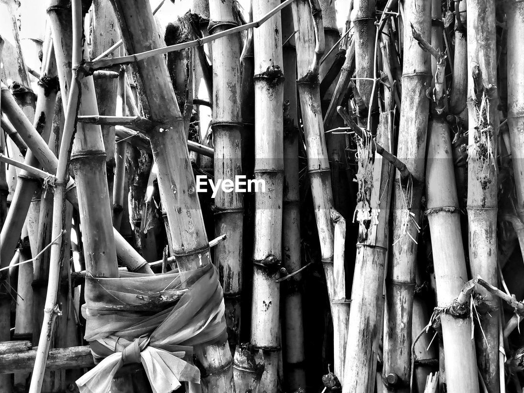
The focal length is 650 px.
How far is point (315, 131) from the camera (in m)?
2.015
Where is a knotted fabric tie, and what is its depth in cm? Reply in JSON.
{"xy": [150, 327], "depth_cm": 145.7}
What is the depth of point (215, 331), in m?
1.479
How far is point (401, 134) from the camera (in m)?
1.827
